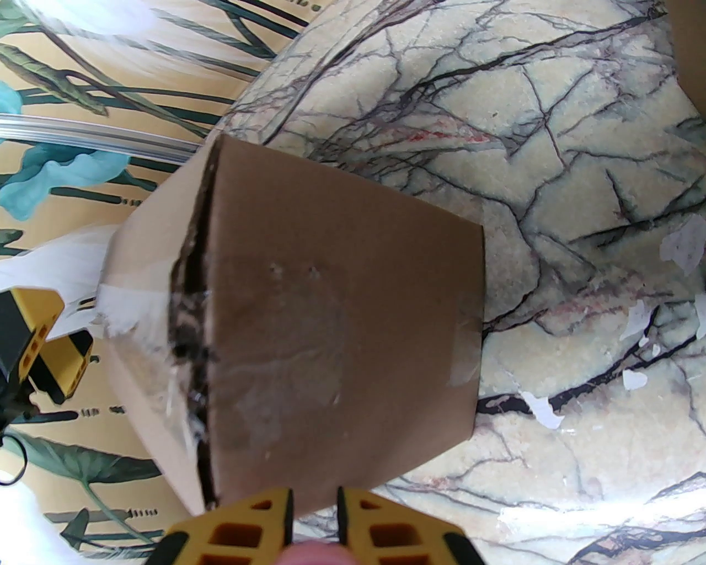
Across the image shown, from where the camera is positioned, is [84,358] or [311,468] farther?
[84,358]

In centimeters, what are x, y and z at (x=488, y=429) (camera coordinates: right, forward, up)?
(10.1, 18.9, -8.5)

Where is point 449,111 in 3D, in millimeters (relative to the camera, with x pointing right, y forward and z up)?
(92, 224, 121)

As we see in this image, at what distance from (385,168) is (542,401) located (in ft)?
0.646

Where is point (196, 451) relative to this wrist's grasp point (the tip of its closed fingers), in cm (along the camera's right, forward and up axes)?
(-3.6, 0.2, 0.2)

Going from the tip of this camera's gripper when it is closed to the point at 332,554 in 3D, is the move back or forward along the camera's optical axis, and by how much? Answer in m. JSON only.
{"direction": "back", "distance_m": 0.034}

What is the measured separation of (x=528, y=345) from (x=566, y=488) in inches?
3.52

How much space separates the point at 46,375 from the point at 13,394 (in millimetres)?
106

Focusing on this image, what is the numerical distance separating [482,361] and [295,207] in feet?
0.496

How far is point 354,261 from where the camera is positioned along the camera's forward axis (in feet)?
0.421

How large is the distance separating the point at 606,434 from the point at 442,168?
196mm

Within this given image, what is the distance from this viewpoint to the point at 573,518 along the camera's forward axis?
0.432 feet

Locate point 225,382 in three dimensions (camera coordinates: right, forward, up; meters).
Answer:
(-0.025, 0.095, -0.026)

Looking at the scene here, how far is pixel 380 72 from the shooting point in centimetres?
27.6

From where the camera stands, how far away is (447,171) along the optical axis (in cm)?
22.6

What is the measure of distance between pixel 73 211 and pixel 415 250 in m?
0.608

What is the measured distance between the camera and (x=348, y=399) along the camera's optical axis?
0.411 feet

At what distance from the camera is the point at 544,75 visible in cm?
16.4

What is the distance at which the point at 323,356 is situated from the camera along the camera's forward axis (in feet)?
0.388

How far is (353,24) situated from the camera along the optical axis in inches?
12.10

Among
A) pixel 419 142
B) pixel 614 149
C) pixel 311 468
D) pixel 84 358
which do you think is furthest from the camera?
pixel 84 358

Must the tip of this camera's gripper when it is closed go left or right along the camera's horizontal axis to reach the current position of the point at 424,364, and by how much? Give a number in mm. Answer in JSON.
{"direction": "right", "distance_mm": 45}

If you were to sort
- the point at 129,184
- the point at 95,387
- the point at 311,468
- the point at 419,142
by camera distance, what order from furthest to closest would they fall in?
the point at 129,184, the point at 95,387, the point at 419,142, the point at 311,468

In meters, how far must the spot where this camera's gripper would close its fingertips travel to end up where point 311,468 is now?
0.025

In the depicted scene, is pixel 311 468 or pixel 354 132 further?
pixel 354 132

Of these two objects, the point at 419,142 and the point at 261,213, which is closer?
the point at 261,213

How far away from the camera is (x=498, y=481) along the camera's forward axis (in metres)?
0.177
